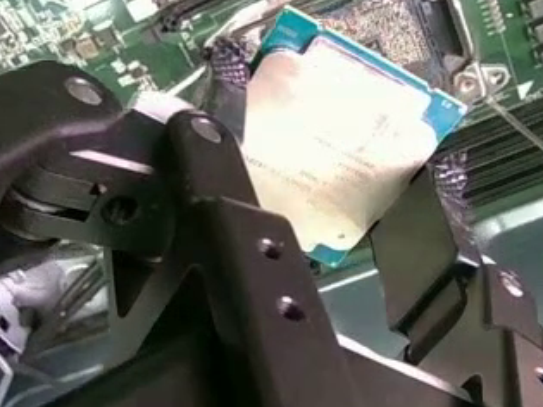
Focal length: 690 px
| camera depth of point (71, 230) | 10.3 cm |
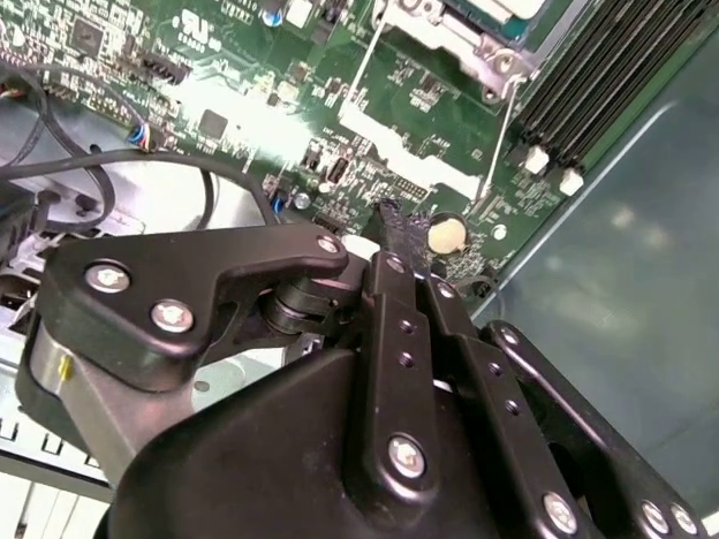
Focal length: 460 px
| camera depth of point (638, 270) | 17.0 cm |
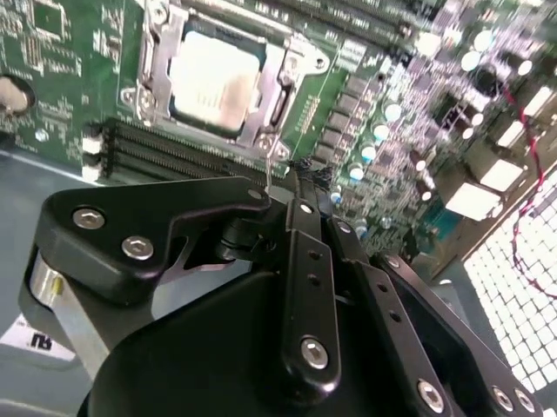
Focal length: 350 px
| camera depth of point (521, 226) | 16.6 cm |
